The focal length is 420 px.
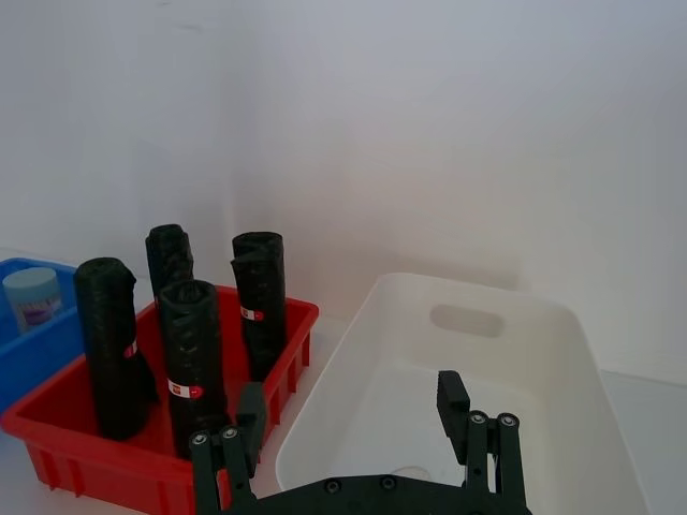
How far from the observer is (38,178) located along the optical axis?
24.99 inches

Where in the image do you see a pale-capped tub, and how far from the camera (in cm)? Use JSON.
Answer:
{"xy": [33, 296], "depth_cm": 45.7}

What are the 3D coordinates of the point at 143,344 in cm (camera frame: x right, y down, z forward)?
(-20.5, 9.0, 43.5)

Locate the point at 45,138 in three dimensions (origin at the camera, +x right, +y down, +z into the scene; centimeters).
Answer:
(-42.5, -17.1, 60.1)

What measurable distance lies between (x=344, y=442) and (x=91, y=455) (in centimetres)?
19.9

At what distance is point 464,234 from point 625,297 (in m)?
0.189

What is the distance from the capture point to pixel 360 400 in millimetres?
420

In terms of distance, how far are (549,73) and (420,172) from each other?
15.5 cm

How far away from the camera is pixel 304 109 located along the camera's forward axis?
486 mm

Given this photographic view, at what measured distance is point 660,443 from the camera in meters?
0.406

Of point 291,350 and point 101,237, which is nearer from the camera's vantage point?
point 291,350

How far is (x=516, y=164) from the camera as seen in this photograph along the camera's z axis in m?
0.443

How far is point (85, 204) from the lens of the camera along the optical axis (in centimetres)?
63.2

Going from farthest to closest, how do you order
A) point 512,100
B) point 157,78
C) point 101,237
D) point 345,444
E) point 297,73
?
point 101,237 > point 157,78 > point 297,73 > point 512,100 > point 345,444

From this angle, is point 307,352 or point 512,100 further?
point 307,352

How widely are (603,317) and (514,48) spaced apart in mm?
311

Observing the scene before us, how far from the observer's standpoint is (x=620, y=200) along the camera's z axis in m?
0.427

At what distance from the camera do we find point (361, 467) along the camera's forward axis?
36.1 cm
